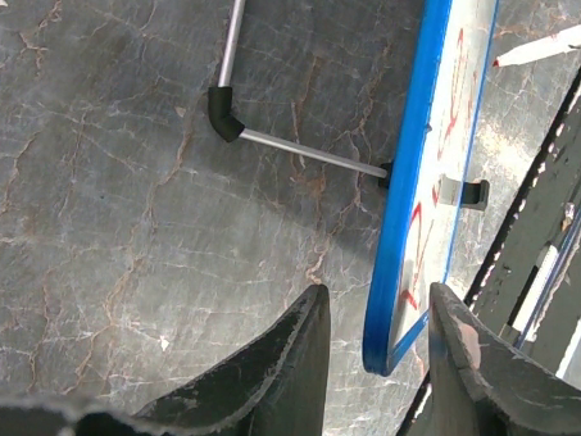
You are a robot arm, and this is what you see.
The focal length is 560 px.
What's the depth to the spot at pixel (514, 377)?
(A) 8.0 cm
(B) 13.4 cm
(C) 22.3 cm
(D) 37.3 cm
(A)
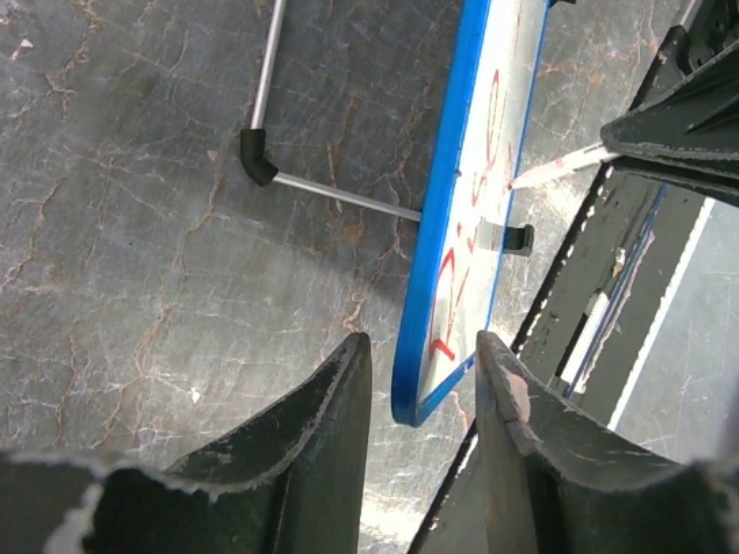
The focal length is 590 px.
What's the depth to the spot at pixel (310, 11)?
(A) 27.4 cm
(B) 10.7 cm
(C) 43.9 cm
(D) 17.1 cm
(A)
